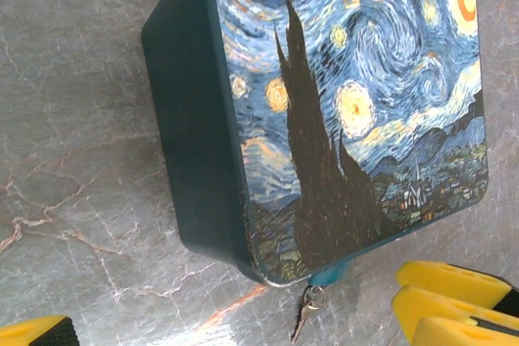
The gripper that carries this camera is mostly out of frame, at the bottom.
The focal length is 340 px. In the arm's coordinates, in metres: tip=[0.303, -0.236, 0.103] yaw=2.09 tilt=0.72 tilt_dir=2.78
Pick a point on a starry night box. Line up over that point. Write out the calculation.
Starry night box: pixel (321, 122)
Where the gripper would land: (143, 275)
Offset right in the image ≈ 0.046 m
Offset up in the image ≈ 0.065 m
Image right, in the arm's axes = (cos(yaw), sin(yaw)) = (cos(2.09), sin(2.09)) = (-0.496, 0.868)
Image up, in the arm's axes = (-sin(yaw), cos(yaw)) = (-0.868, -0.496)
Move = offset right × image right + offset up × image up = 0.046 × (-0.496, 0.868) + 0.065 × (-0.868, -0.496) = (-0.079, 0.008) m
Target = tip + move = (0.303, -0.236) + (-0.079, 0.008) = (0.224, -0.228) m
Length of the move = √((-0.079)² + 0.008²) = 0.079 m
Lined up already (within 0.02 m)? 0.079 ≥ 0.02, so no
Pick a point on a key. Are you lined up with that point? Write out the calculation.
Key: pixel (315, 294)
Where the gripper would land: (143, 275)
Offset right in the image ≈ 0.117 m
Offset up in the image ≈ -0.029 m
Image right, in the arm's axes = (cos(yaw), sin(yaw)) = (cos(2.09), sin(2.09)) = (-0.496, 0.868)
Image up, in the arm's axes = (-sin(yaw), cos(yaw)) = (-0.868, -0.496)
Move = offset right × image right + offset up × image up = 0.117 × (-0.496, 0.868) + (-0.029) × (-0.868, -0.496) = (-0.033, 0.116) m
Target = tip + move = (0.303, -0.236) + (-0.033, 0.116) = (0.270, -0.120) m
Length of the move = √((-0.033)² + 0.116²) = 0.121 m
Lined up (within 0.02 m)? 0.121 ≥ 0.02, so no
